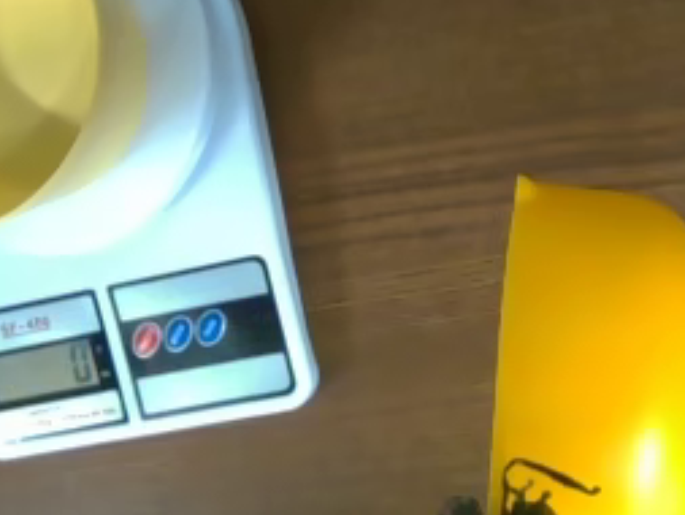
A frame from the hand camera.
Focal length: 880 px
Q1. In the actual world, the surface at x=236, y=429 is how far from the surface at x=117, y=264? Use millimetres. Number only.
A1. 83

Q2. How far from the camera would you say the surface at x=117, y=264 is? Use millimetres. Number only.
A2. 370

Q3. what's the real distance the surface at x=421, y=445 to the surface at x=461, y=239
Use millimetres. Number only.
A3. 84

Q4. How much distance separates the camera from the surface at x=128, y=101? Use millimetres. Number only.
A4. 327

Q5. Find the distance between the surface at x=169, y=329 and the camera. Use millimetres. Number only.
A5. 368

Q6. Range to the surface at x=580, y=153? Use millimetres. Number only.
A6. 328

Q7. What's the distance from my viewpoint to the surface at x=461, y=239? Use millimetres. Number only.
A7. 345

Q8. The surface at x=421, y=445 closer than 200 mm to the lens? Reply YES or NO.
A8. NO

